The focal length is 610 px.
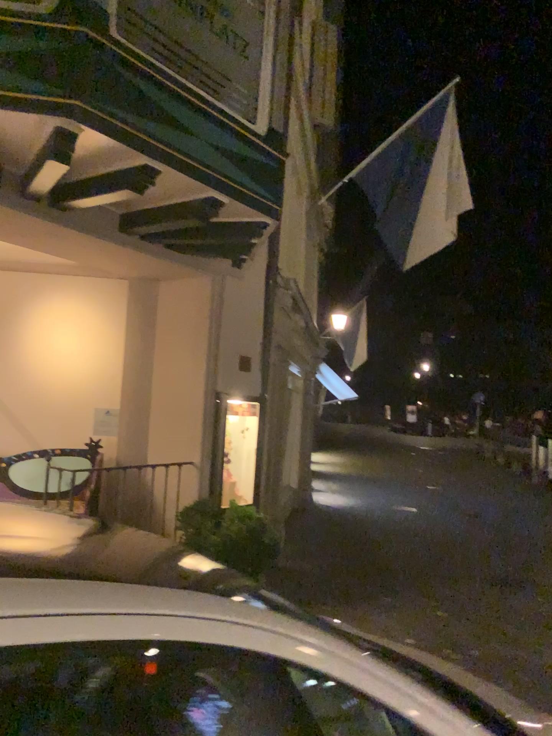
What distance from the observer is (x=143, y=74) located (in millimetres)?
3266

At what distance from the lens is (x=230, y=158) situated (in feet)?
12.8

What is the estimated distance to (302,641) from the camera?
1058mm

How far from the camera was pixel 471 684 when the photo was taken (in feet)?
6.31

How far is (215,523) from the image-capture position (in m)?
4.48

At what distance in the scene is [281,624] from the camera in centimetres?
109

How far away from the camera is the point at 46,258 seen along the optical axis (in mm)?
4848

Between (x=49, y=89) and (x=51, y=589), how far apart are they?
2.72 m

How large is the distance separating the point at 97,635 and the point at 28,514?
60 centimetres

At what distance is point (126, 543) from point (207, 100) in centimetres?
317

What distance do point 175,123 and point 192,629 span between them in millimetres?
3112

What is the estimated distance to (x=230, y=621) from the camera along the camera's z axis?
3.32ft

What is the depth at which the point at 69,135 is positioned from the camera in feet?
10.0

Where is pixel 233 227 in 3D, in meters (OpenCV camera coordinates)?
(-0.30, -0.94, 4.34)

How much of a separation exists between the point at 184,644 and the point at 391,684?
0.40 meters

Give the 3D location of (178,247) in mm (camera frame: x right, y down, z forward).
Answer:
(-733, -856, 4641)

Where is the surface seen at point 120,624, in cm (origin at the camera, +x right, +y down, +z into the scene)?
(-23, 39, 90)
